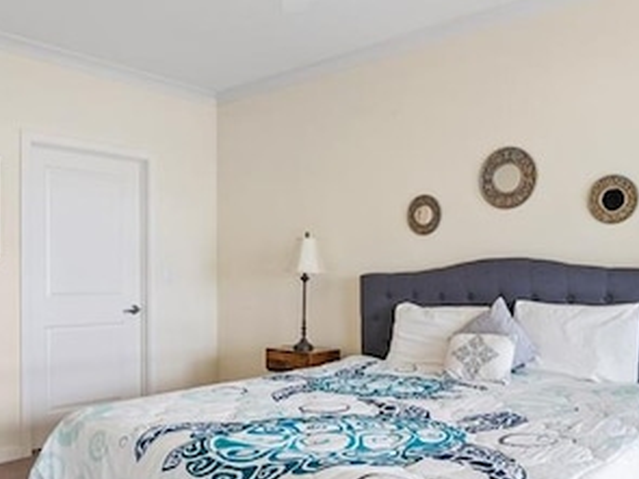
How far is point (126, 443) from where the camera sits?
2090mm

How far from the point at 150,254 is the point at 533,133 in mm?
2904

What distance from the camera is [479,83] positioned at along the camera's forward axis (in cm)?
382

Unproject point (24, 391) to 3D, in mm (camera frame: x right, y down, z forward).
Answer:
(-1918, 1001, 4176)

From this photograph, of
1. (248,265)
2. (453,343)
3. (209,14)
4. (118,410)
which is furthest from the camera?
(248,265)

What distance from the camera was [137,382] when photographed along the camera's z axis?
191 inches

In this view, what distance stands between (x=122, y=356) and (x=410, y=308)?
2.32m

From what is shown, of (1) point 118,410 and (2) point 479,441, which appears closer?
(2) point 479,441

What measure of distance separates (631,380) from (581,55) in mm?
1711

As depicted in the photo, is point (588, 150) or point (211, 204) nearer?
point (588, 150)

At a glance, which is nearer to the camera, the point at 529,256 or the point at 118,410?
the point at 118,410

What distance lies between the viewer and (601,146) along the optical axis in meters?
3.33

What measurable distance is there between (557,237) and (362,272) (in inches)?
54.3

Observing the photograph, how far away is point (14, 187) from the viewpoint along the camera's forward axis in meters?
4.21

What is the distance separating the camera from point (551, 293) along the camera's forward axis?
3346 millimetres

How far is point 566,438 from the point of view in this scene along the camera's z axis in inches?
76.0

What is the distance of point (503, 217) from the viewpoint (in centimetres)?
368

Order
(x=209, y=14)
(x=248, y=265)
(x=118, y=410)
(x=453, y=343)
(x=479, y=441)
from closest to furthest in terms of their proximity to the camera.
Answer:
(x=479, y=441) < (x=118, y=410) < (x=453, y=343) < (x=209, y=14) < (x=248, y=265)

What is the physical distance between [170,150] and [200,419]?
3.25 meters

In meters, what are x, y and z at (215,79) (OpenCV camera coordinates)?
(-0.78, -1.20, 5.00)

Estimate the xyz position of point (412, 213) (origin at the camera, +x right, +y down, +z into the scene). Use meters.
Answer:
(0.60, -0.15, 4.11)

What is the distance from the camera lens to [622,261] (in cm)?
321

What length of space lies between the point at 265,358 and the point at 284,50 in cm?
219
